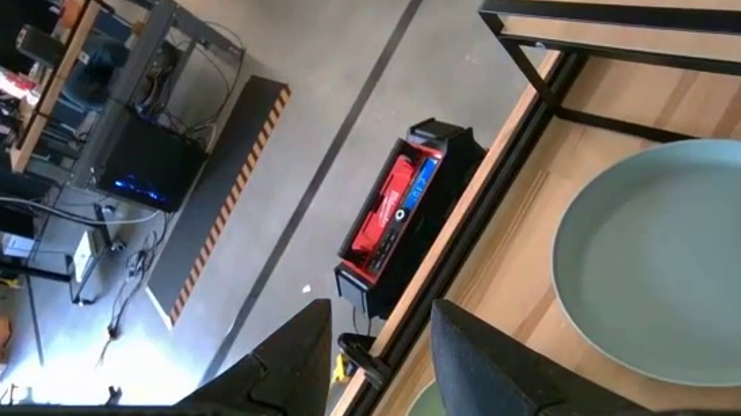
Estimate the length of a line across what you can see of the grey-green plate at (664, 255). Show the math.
Physical span ≈ 18.6 cm
Edges: (665, 145), (665, 380)
Span in pixels = 380 - 145 = 235 px
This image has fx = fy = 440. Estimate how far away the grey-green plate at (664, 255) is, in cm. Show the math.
Depth = focal length · physical span / span in pixels = 440 · 18.6 / 235 = 34.8 cm
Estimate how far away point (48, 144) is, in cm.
262.9
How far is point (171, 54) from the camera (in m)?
2.951
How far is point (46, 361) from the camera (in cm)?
378.1
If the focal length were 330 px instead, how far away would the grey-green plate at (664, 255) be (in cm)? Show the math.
Depth = focal length · physical span / span in pixels = 330 · 18.6 / 235 = 26.1 cm
